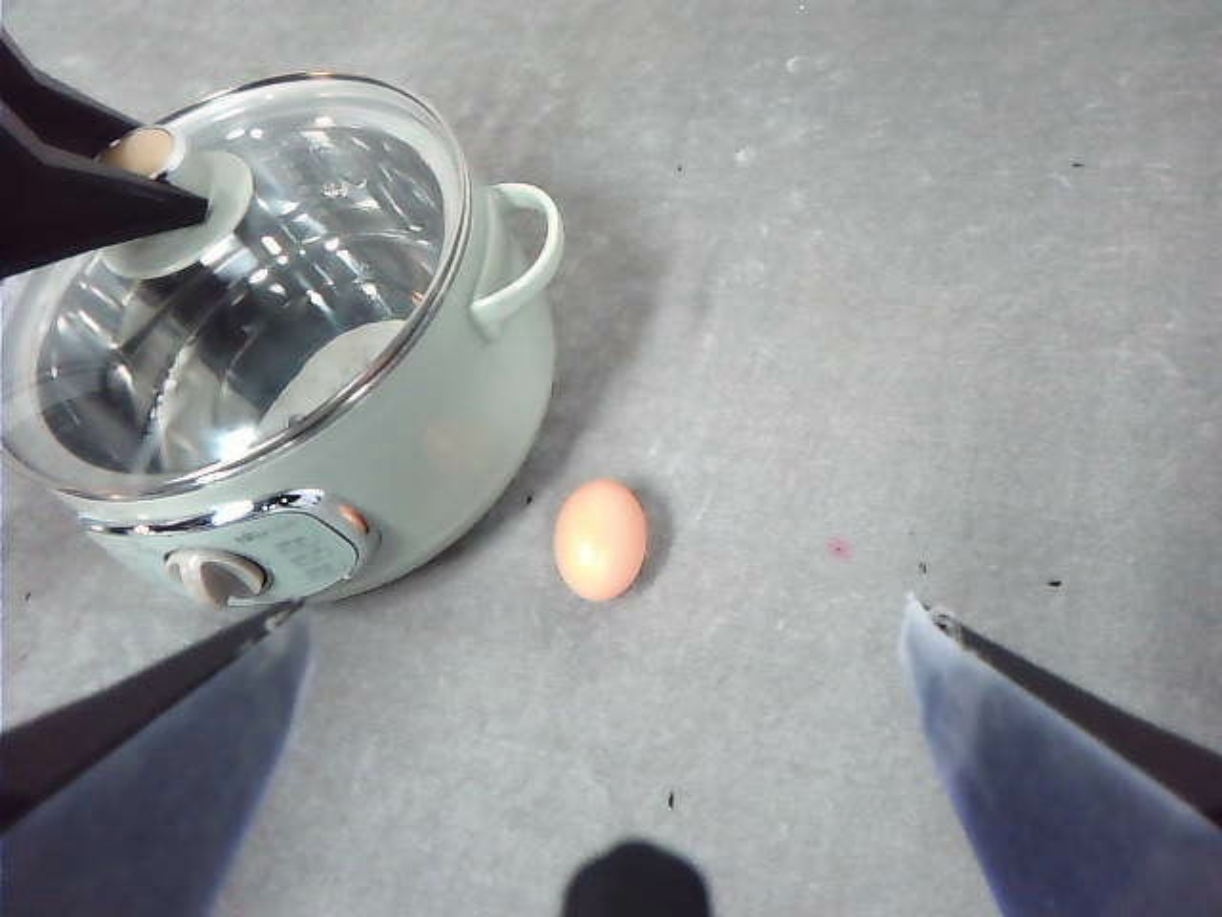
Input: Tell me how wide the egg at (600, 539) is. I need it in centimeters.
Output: I'd say 4.2 centimeters.
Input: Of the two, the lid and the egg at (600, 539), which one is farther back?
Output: I think the lid.
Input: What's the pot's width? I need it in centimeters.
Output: I'd put it at 22.6 centimeters.
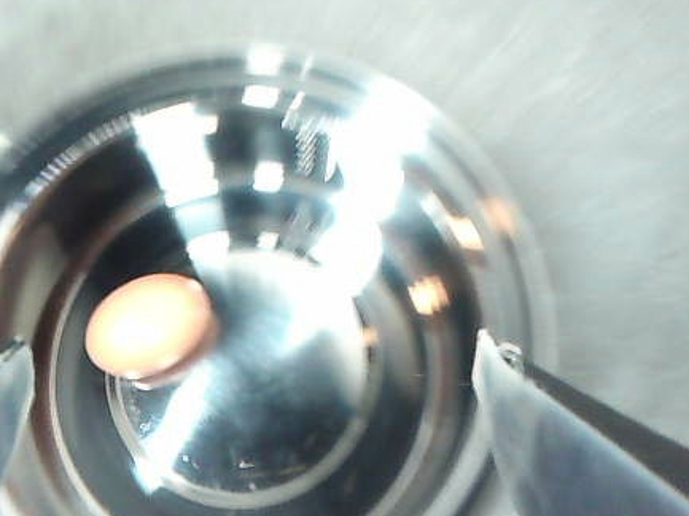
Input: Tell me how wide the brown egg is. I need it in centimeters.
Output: I'd say 4.2 centimeters.
